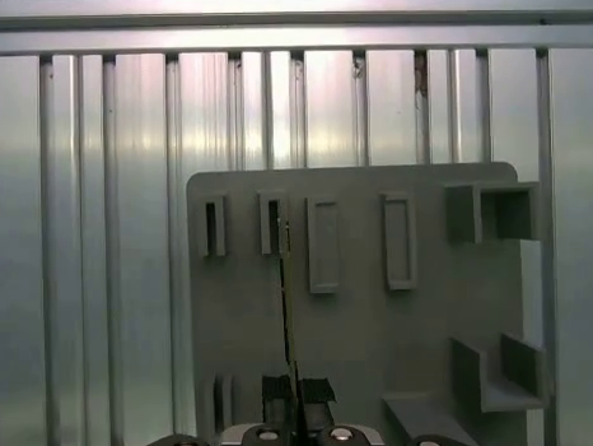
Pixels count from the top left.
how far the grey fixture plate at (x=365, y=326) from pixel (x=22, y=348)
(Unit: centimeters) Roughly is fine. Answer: 22 cm
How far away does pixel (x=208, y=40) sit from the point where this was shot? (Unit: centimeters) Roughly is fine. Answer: 31 cm
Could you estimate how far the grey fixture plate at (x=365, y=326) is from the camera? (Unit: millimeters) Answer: 317 mm
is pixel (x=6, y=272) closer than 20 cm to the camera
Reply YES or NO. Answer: NO
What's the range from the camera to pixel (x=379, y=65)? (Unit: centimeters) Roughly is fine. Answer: 32 cm
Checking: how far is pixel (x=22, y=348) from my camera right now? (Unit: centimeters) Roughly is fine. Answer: 31 cm
